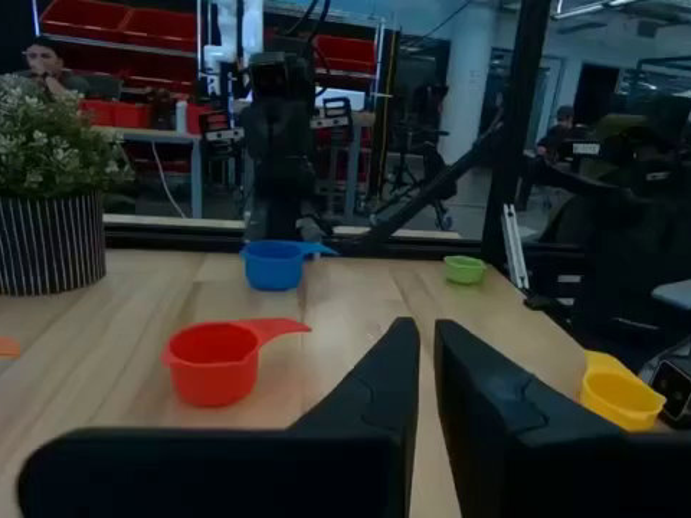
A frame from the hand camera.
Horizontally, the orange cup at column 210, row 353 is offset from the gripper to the left.
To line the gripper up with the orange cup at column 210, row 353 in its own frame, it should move 18 cm to the left and 17 cm down.
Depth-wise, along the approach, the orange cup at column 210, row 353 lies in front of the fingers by 27 cm.
